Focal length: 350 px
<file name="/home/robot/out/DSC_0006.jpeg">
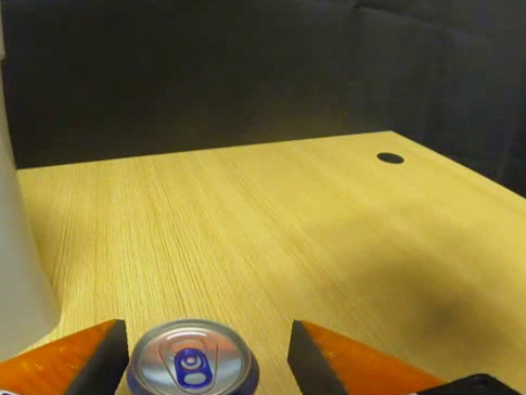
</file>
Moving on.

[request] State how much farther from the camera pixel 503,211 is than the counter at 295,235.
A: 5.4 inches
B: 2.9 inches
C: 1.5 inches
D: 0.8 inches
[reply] B
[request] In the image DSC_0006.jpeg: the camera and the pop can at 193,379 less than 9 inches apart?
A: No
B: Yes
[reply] B
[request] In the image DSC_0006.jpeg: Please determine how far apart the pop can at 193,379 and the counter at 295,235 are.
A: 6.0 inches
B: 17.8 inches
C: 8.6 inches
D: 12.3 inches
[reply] D
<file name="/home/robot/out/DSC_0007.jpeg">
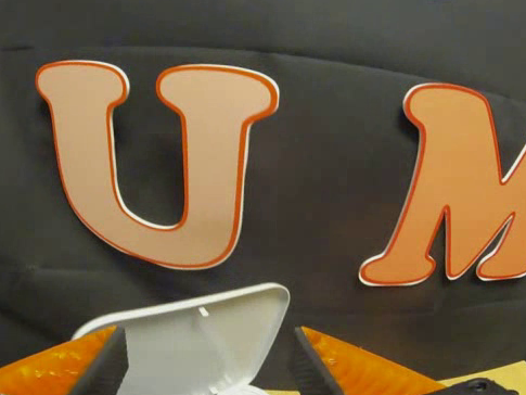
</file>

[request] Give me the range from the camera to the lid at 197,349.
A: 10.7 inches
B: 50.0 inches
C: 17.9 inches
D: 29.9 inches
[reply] A
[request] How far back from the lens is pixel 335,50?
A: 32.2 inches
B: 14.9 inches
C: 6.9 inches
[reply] B
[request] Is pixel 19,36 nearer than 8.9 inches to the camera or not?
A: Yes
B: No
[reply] B
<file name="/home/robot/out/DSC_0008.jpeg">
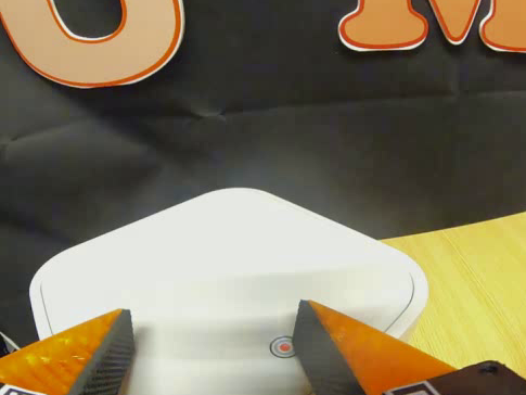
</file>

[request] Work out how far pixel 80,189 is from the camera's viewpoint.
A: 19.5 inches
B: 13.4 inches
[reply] A
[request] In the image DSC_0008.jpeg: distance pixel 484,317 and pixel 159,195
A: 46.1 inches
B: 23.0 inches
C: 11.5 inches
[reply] B
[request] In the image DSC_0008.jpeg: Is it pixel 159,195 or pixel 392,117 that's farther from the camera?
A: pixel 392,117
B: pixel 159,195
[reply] B
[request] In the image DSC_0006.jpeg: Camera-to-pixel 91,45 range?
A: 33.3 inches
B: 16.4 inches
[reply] B
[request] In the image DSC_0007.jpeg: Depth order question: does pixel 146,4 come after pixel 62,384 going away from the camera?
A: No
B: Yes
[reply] B
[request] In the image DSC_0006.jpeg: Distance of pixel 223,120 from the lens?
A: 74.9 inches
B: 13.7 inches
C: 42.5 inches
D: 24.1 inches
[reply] D
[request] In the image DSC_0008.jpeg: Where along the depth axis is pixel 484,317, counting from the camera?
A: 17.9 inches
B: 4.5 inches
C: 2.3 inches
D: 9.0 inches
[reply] A
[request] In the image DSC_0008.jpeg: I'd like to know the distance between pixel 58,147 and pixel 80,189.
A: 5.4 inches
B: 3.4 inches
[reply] B
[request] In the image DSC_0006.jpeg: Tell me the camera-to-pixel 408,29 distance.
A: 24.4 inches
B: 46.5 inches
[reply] A
